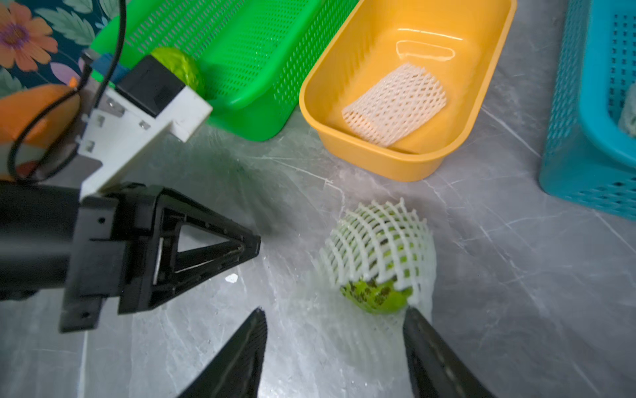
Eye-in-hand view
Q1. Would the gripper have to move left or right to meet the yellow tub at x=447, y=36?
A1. right

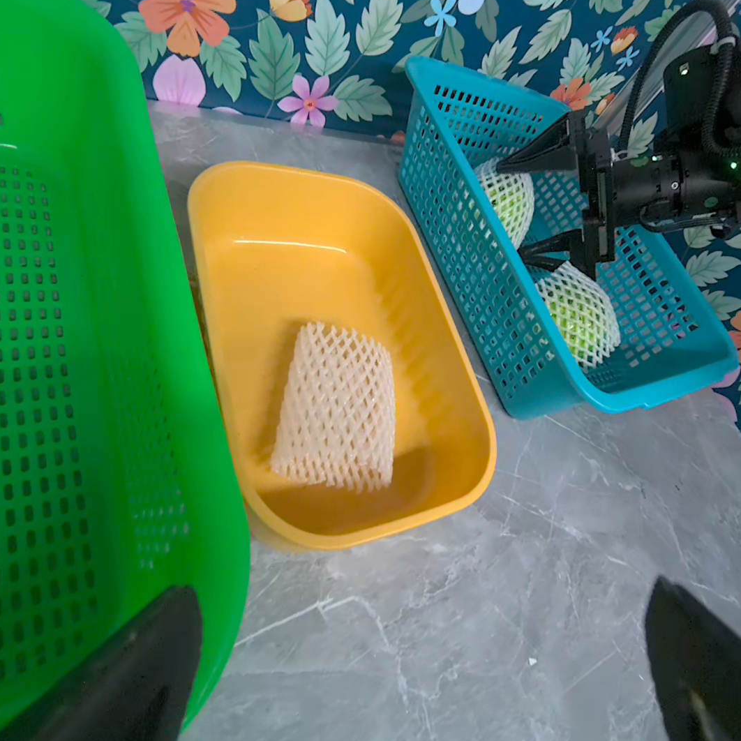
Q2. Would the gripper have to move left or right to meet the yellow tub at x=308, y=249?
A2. left

